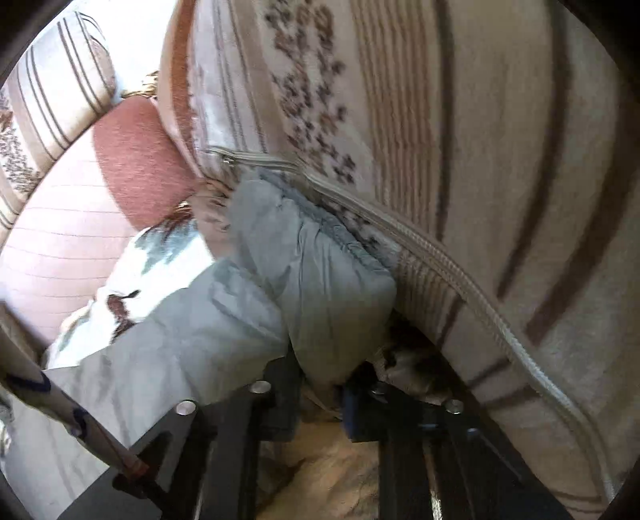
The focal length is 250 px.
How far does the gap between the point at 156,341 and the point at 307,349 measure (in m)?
0.11

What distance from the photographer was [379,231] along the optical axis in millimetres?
71

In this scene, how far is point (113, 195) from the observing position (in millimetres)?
223

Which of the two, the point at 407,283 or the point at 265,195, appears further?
the point at 265,195

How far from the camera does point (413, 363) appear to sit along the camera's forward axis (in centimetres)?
9.6

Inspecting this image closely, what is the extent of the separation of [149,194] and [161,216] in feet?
0.12

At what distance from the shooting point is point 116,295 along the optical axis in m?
0.19

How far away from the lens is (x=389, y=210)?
0.200 feet

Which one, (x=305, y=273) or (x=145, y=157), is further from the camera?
(x=145, y=157)

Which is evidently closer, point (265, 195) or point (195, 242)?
point (265, 195)

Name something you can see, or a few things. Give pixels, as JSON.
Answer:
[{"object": "cushion", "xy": [480, 160]}]

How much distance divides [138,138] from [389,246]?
349mm

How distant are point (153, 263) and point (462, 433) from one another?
0.28 metres

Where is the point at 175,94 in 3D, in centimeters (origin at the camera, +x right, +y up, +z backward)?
(-16.5, 21.2, -19.2)

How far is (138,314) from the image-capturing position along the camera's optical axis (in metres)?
0.17

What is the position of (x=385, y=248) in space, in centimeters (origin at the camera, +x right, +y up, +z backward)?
(2.2, 0.8, -7.4)

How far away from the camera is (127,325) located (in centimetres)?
16.9

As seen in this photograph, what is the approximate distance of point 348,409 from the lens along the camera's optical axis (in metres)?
0.07
